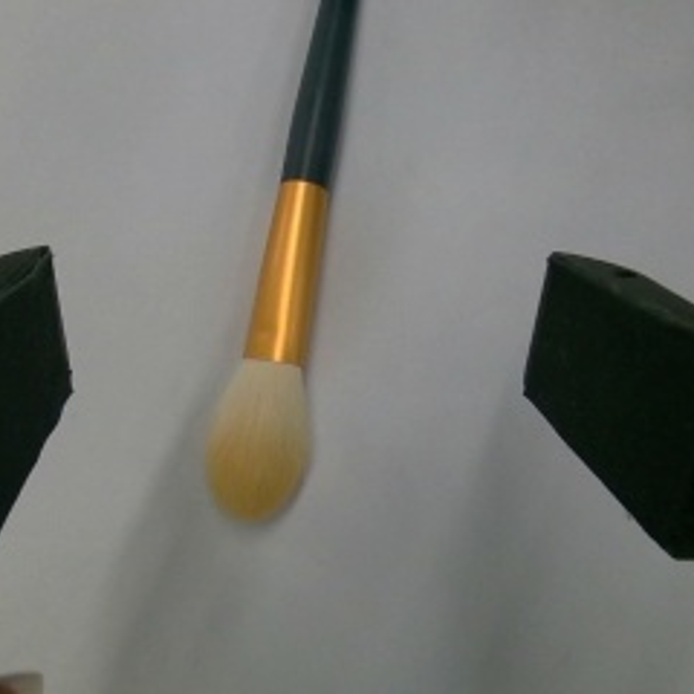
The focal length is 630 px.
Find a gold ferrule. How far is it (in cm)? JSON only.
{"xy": [279, 339], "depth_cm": 15.2}
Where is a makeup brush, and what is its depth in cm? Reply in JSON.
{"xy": [261, 429], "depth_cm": 14.3}
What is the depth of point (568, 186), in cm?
16.8
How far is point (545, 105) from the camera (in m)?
0.172
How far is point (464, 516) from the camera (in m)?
0.155
